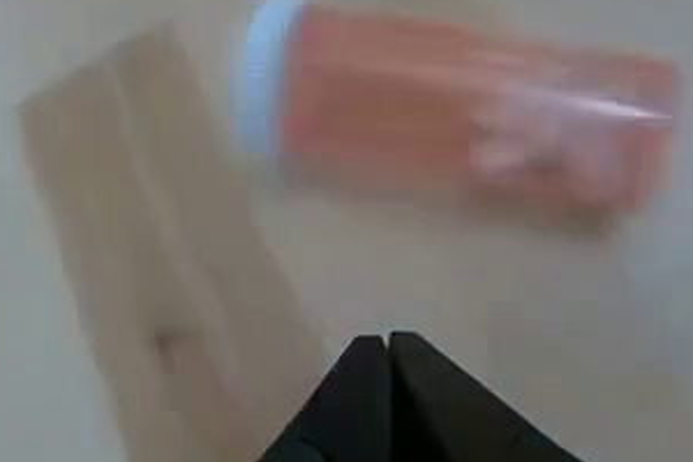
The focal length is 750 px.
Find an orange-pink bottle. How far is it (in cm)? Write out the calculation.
Pixel: (386, 100)
Opposite edges: (436, 194), (466, 28)
Size in the image = √((466 − 436)² + (194 − 28)²) = 169 px
True size ≈ 2.9 cm
Depth = focal length × true size ÷ size in the image = 750 × 2.9 ÷ 169 = 12.9 cm
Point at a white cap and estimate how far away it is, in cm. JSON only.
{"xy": [259, 58], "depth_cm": 13.2}
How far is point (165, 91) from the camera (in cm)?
14.9
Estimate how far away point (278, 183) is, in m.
0.139
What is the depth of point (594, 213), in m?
0.124
